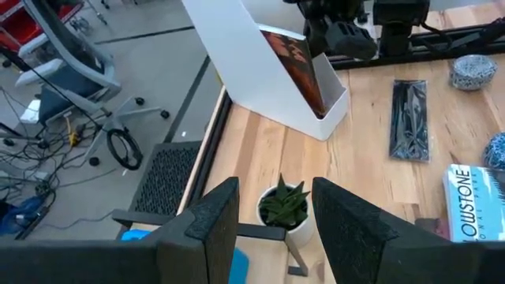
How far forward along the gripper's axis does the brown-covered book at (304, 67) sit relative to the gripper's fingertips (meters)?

Approximately 0.303 meters.

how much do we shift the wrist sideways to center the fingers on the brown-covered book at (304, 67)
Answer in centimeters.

I'd say 6.3 centimeters to the right.

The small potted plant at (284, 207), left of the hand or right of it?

The answer is right.

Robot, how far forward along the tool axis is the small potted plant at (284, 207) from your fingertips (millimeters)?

The small potted plant at (284, 207): 196 millimeters.

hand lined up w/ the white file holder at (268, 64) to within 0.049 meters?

Yes.

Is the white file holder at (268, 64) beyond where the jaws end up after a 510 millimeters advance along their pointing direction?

No.

